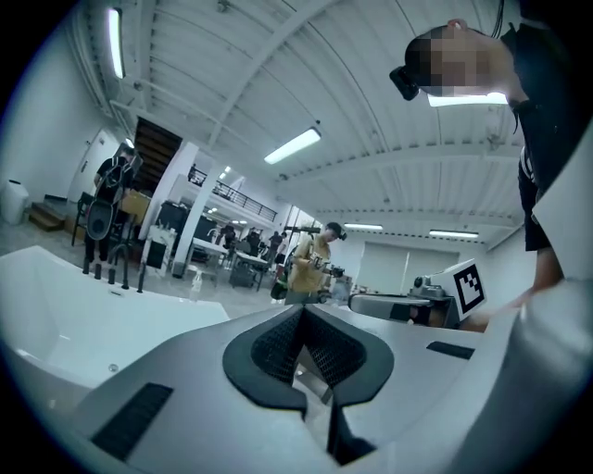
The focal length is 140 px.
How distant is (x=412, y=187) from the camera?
207.6 centimetres

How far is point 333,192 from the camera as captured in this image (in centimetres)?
328.3

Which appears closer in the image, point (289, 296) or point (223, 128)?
point (289, 296)

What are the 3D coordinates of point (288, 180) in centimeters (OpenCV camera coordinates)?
(-24.5, -134.6, 321.1)

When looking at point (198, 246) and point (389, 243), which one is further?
point (389, 243)

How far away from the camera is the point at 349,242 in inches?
216.65

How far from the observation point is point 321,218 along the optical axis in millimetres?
4616

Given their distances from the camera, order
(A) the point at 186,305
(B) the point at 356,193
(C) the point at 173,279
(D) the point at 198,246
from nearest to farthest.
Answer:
1. (A) the point at 186,305
2. (C) the point at 173,279
3. (D) the point at 198,246
4. (B) the point at 356,193

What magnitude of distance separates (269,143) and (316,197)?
78.56 inches

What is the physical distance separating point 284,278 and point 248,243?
263.0 cm

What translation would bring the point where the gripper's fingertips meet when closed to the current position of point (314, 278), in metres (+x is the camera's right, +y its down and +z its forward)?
(0.165, 0.412, 1.385)

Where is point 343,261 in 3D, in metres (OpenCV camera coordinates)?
(1.797, 1.036, 5.463)

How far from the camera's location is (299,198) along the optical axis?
418.6 centimetres

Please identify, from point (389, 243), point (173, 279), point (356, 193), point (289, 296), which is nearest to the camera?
point (289, 296)

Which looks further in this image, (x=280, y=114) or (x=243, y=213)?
(x=243, y=213)

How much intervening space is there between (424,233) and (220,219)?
304.80 inches

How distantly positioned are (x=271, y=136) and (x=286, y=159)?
587 mm

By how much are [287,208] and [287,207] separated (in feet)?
0.140

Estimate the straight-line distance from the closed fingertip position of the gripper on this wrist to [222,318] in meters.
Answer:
0.962

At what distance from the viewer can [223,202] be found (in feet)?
16.954

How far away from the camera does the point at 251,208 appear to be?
5.233 metres

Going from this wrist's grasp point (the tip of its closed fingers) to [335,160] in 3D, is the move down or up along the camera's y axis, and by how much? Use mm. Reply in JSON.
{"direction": "up", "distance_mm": 1375}

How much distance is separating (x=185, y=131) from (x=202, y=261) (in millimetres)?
2829

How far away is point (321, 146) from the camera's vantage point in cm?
201.7

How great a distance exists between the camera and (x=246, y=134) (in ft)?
7.003

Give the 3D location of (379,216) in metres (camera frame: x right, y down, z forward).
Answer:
(2.118, -0.524, 3.368)

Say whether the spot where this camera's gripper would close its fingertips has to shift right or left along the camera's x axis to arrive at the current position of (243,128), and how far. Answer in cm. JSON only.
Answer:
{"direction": "left", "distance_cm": 97.7}
